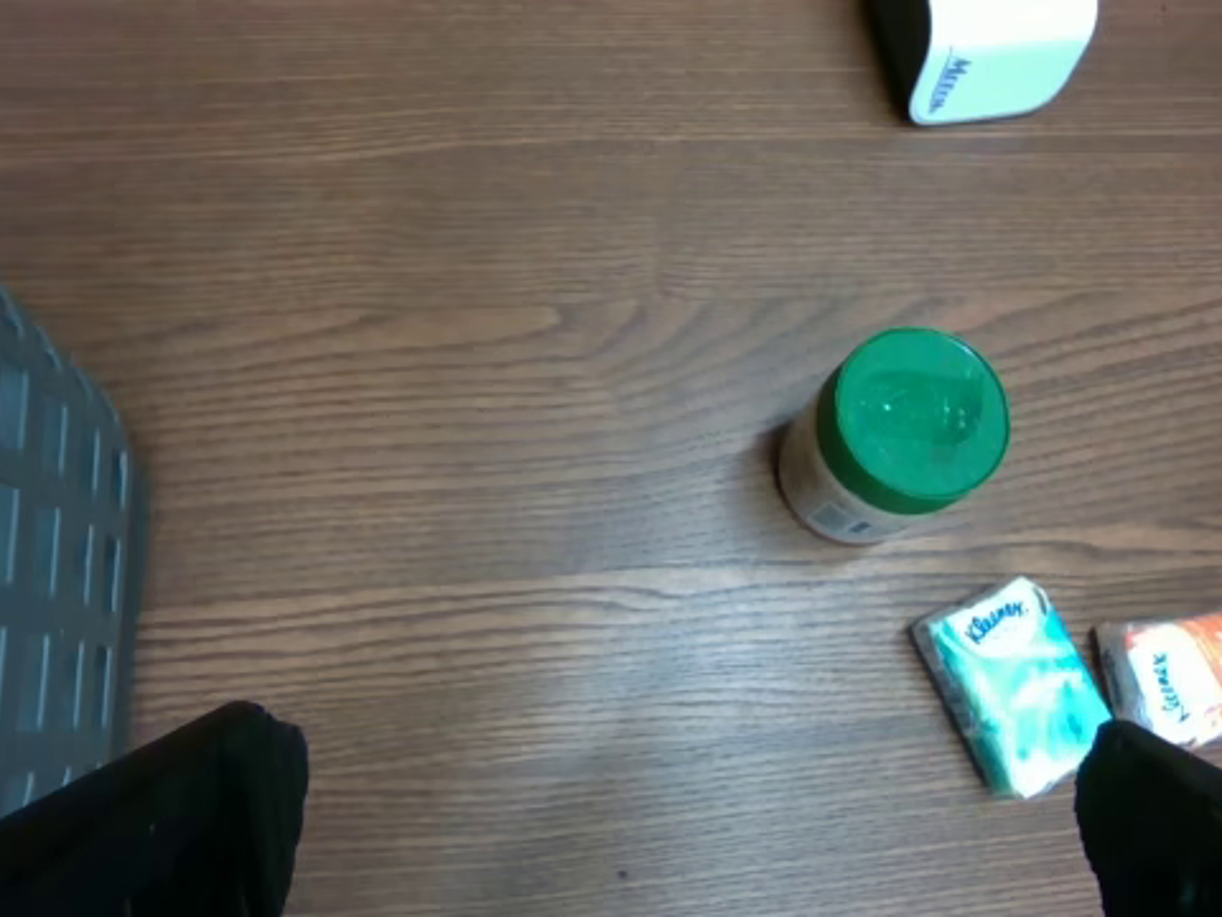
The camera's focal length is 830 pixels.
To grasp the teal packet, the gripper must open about 5.6 centimeters.
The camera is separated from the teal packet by 32.5 centimeters.
